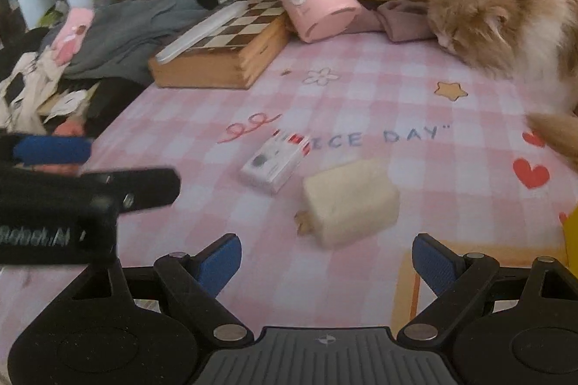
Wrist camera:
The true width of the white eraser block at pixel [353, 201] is 2.1 inches.
